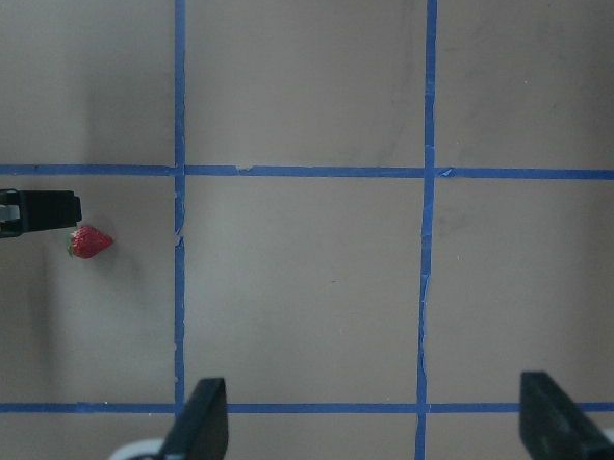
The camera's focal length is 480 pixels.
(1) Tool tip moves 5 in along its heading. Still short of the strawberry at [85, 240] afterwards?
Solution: Yes
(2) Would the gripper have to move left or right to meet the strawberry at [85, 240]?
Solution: Left
